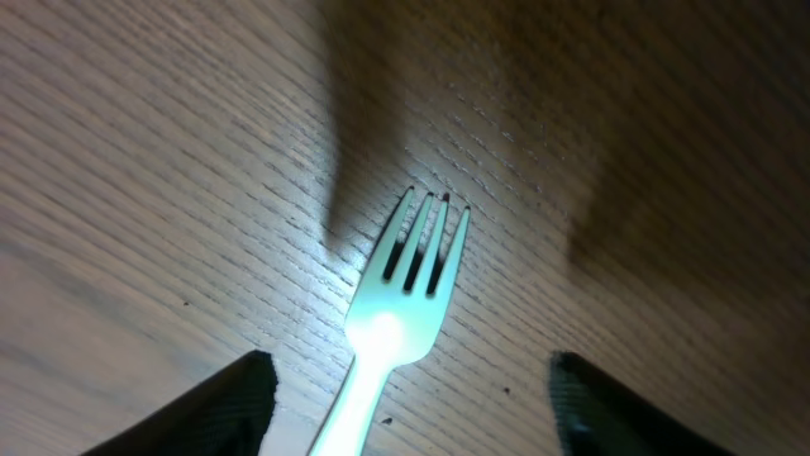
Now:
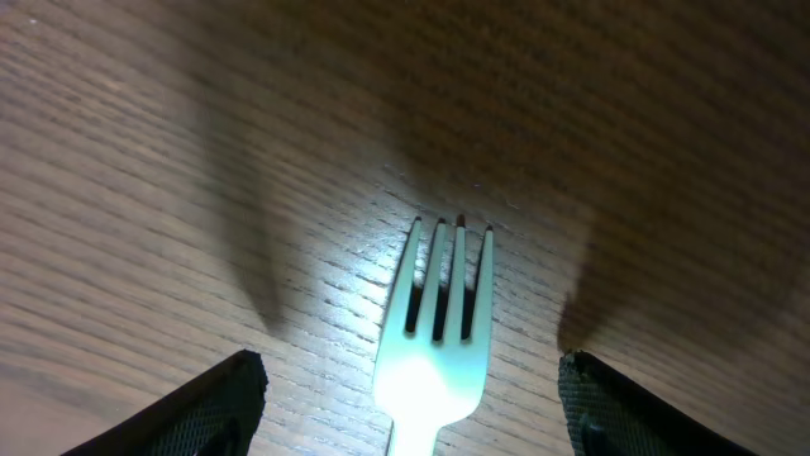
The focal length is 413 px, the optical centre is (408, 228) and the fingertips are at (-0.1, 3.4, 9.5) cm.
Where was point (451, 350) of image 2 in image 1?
[416, 300]
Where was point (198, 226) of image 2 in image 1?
[227, 158]
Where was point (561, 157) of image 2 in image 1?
[536, 160]
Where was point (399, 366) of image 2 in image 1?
[369, 310]
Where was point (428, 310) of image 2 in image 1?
[404, 264]
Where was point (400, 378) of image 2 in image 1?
[368, 320]
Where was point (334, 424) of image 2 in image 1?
[303, 353]
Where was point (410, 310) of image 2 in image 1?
[390, 261]
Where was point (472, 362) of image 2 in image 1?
[430, 318]
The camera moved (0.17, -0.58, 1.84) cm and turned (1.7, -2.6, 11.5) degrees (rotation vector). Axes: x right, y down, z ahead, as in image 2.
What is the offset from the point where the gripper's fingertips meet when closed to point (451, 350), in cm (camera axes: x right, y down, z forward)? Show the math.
Match in image 1: (416, 300)
Lens distortion: small
With the camera's turn undone = (416, 300) rotated by (-1.7, 2.6, -11.5) degrees = (450, 308)
Disparity in y = 308 - 350 = -42 px
Pixels from centre = 308 - 228 = 80 px
Depth = (focal length * move down - pixels from centre * move ahead) / disparity = (413 * (-0.58) - 80 * 1.84) / (-42) = (-239.54 - 147.2) / (-42) = -386.74 / (-42) = 9.2 cm
Right of the camera = (x - centre x) * depth / focal length = (451 - 408) * 9.2 / 413 = 1.0 cm
Down from the camera = (y - centre y) * depth / focal length = (350 - 228) * 9.2 / 413 = 2.7 cm
From the fingertips = (right, down, depth) - fingertips = (1.0, 2.7, 9.2) - (-0.1, 3.4, 9.5) = (1.1, -0.7, -0.3) cm
Between the fingers? yes
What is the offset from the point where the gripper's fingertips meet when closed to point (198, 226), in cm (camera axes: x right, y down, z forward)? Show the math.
Match in image 1: (227, 158)
Lens distortion: small
With the camera's turn undone = (227, 158) rotated by (-1.7, 2.6, -11.5) degrees = (241, 206)
Disparity in x = 241 - 198 = 43 px
Pixels from centre = 241 - 408 = -167 px
Depth = (focal length * move right - pixels from centre * move ahead) / disparity = (413 * 0.17 - (-167) * 1.84) / 43 = (70.21 - (-307.28)) / 43 = 377.49 / 43 = 8.8 cm
Right of the camera = (x - centre x) * depth / focal length = (198 - 408) * 8.8 / 413 = -4.5 cm
Down from the camera = (y - centre y) * depth / focal length = (226 - 228) * 8.8 / 413 = 0.0 cm
From the fingertips = (right, down, depth) - fingertips = (-4.5, 0.0, 8.8) - (-0.1, 3.4, 9.5) = (-4.4, -3.4, -0.7) cm
Between the fingers? no
